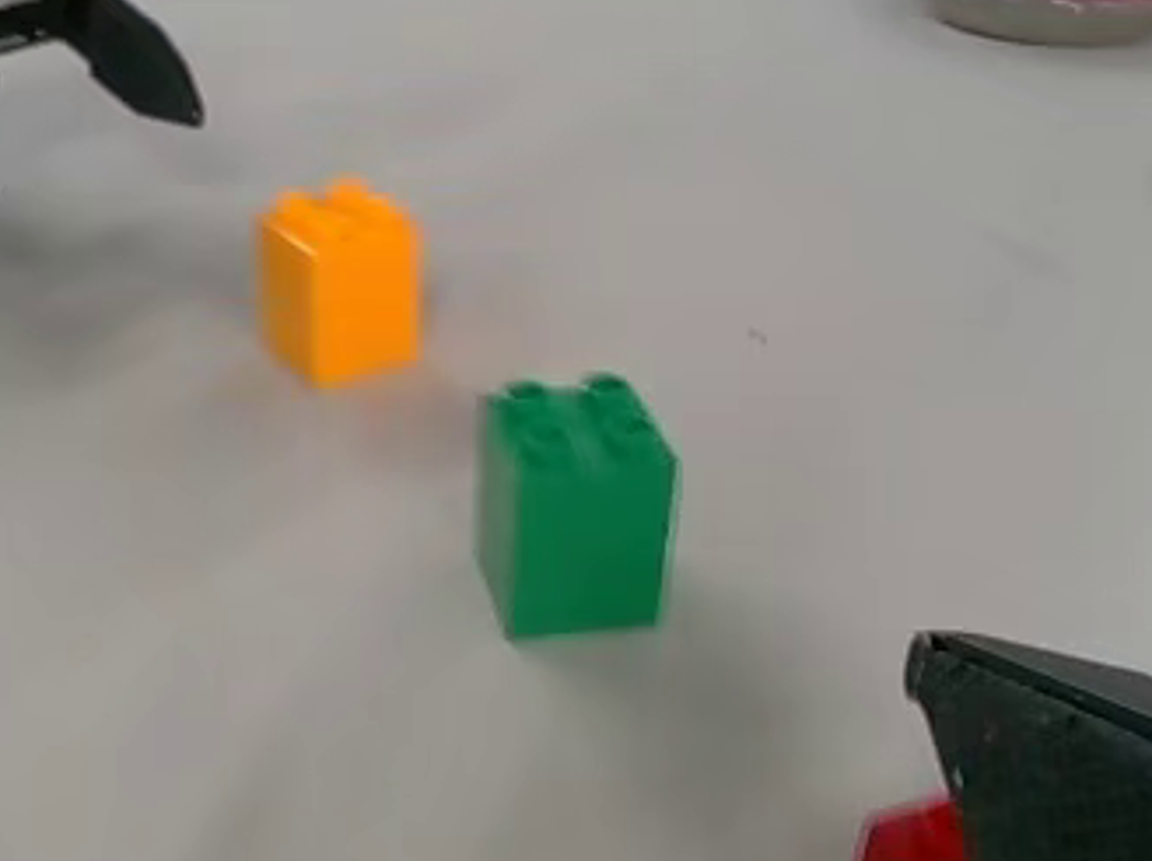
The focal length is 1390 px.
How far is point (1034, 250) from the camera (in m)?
0.417
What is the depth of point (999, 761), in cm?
9.4
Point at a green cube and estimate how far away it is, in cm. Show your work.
Location: (579, 463)
Edge pixels: (576, 390), (576, 631)
Span in pixels = 631 - 390 = 241 px
True span ≈ 4.7 cm
Depth = focal length × true span / span in pixels = 1390 × 4.7 / 241 = 27.1 cm
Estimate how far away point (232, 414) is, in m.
0.345
